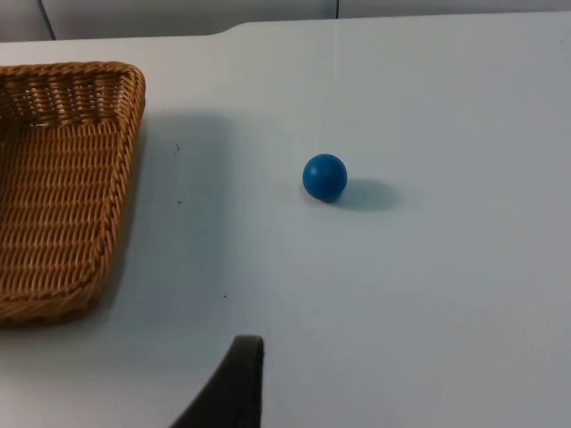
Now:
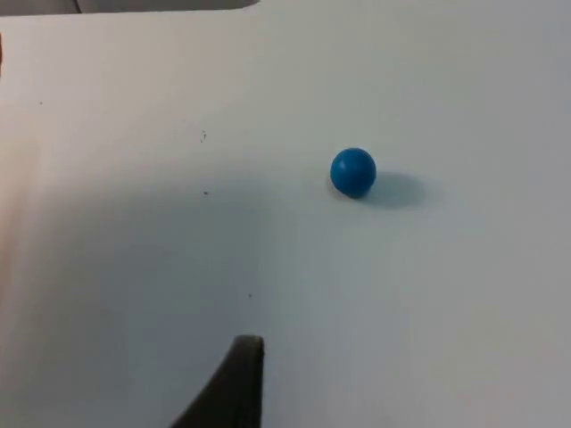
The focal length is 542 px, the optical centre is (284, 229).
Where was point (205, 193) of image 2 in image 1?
[179, 203]
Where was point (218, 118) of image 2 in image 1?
[192, 133]
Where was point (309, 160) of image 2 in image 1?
[282, 170]
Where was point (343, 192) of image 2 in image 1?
[315, 197]
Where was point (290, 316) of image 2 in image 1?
[265, 317]
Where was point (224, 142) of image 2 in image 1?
[198, 155]
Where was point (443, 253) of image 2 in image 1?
[415, 252]
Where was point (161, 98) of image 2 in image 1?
hidden
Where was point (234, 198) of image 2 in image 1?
[208, 206]
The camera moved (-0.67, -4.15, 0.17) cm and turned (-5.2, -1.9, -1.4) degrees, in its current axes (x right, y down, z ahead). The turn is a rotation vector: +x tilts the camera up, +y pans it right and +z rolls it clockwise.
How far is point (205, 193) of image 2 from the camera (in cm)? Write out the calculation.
Match in image 1: (179, 203)
Lens distortion: small
Corrected for the turn = (179, 203) rotated by (5.2, 1.9, 1.4) degrees = (198, 151)
Parallax in y = 151 - 193 = -42 px
Pixels from centre = 151 - 229 = -78 px
Depth = (focal length * move down - pixels from centre * move ahead) / parallax = (542 * (-4.15) - (-78) * 0.17) / (-42) = (-2249.3 - (-13.26)) / (-42) = -2236.04 / (-42) = 53.2 cm
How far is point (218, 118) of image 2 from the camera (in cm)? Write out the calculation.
Match in image 1: (192, 133)
Lens distortion: small
Corrected for the turn = (192, 133) rotated by (5.2, 1.9, 1.4) degrees = (212, 80)
Parallax in y = 80 - 118 = -38 px
Pixels from centre = 80 - 229 = -149 px
Depth = (focal length * move down - pixels from centre * move ahead) / parallax = (542 * (-4.15) - (-149) * 0.17) / (-38) = (-2249.3 - (-25.33)) / (-38) = -2223.97 / (-38) = 58.5 cm
